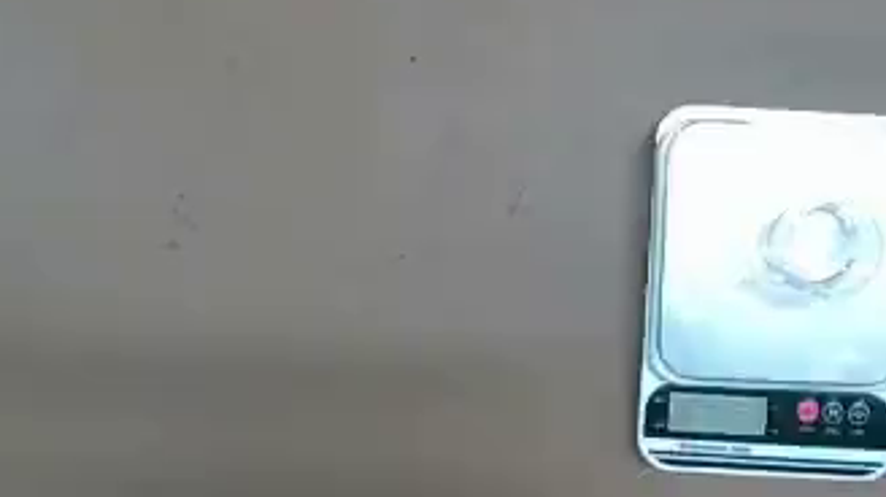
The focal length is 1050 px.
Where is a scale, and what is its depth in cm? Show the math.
Pixel: (782, 260)
Opposite edges: (769, 474), (791, 112)
Size in the image = √((791 − 769)² + (474 − 112)²) = 363 px
Real size ≈ 20.1 cm
Depth = focal length × real size / size in the image = 1050 × 20.1 / 363 = 58.1 cm
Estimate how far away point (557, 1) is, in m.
0.584
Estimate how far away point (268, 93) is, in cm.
59.2
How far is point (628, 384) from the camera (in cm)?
60.7
